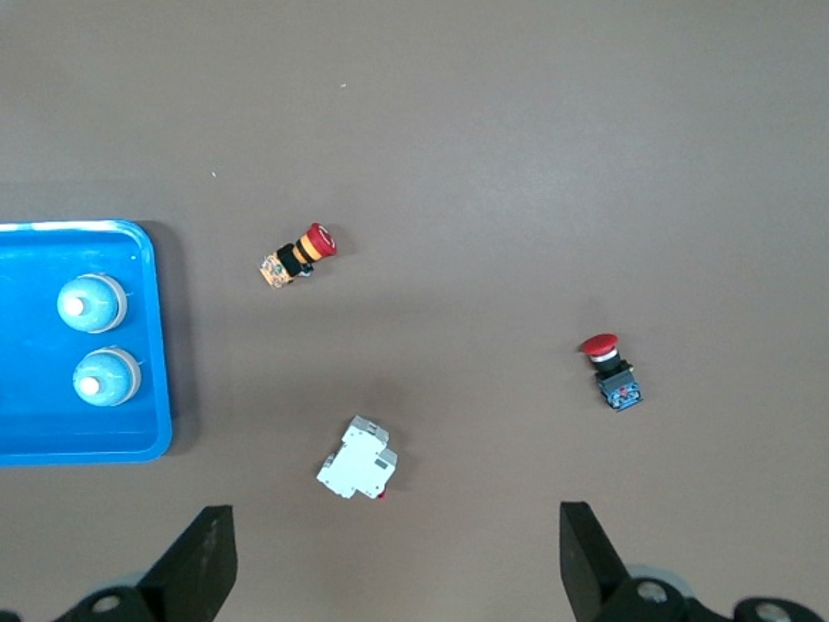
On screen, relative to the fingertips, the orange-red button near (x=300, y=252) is higher.
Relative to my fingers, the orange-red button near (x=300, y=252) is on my left.
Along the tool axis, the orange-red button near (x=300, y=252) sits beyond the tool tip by 42.1 centimeters.
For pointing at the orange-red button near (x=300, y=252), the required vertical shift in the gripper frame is up.
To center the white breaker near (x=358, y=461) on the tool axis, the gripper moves 6.6 centimeters left and 14.9 centimeters down.
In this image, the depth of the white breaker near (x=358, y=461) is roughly 59.3 centimeters.
